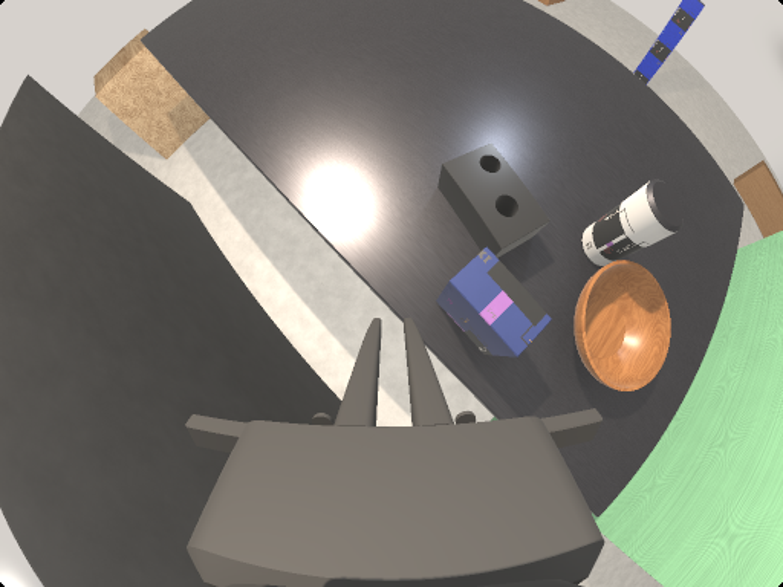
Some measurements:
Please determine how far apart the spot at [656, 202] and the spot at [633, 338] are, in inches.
7 inches.
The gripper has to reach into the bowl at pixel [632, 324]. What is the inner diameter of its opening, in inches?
5 inches.
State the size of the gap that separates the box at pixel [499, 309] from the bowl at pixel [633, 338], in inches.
2 inches.
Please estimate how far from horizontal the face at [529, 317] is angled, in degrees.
0°.
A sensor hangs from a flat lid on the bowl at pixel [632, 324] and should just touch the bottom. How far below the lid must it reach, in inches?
2 inches.
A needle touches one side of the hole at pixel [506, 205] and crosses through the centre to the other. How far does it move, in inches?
1 inch.
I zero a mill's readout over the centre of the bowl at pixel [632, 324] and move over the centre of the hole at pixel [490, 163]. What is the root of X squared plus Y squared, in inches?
9 inches.
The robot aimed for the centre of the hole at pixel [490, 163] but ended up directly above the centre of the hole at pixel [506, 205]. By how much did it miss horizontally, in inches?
2 inches.
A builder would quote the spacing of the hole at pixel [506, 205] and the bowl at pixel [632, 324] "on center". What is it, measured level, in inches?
7 inches.
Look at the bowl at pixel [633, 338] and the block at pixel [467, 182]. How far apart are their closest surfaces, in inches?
3 inches.
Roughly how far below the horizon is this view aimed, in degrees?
80°.
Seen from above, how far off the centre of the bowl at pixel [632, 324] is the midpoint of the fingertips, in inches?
10 inches.
